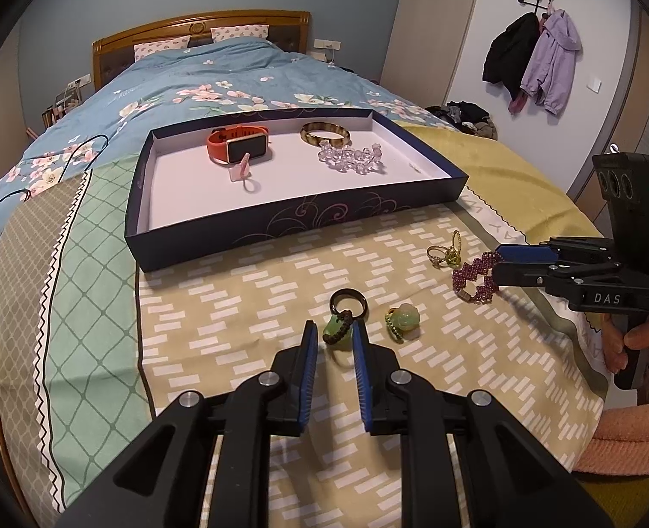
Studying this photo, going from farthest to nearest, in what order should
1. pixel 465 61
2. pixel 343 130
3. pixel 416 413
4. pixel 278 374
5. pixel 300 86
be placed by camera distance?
pixel 465 61 → pixel 300 86 → pixel 343 130 → pixel 278 374 → pixel 416 413

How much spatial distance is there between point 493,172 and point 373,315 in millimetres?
349

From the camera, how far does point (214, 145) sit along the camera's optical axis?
0.222 m

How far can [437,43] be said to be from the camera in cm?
143.8

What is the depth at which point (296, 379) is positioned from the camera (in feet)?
0.275

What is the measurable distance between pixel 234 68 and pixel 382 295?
5.074 feet

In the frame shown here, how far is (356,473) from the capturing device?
0.092 metres

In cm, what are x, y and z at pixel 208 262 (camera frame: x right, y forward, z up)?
(-7.6, 16.0, 0.1)

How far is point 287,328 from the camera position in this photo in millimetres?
139

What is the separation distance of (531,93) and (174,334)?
5.888 ft

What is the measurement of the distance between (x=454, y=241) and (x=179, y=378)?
22.6 cm

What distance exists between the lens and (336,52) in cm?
186.9

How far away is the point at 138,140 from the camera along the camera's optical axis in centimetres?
36.6

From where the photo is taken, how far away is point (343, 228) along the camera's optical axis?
7.81 inches

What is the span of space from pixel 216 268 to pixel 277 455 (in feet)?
0.376

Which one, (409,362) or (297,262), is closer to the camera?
(409,362)

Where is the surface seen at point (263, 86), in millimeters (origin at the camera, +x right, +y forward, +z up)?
(-232, 790, 646)

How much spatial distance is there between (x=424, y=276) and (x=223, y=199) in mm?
167

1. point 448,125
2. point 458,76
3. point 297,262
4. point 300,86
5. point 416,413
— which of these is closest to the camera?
point 416,413

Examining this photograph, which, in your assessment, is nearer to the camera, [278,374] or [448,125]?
[278,374]

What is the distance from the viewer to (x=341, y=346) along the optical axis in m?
0.136

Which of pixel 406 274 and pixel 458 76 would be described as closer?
pixel 406 274

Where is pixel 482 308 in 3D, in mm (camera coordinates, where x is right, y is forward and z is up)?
(114, 164, -33)
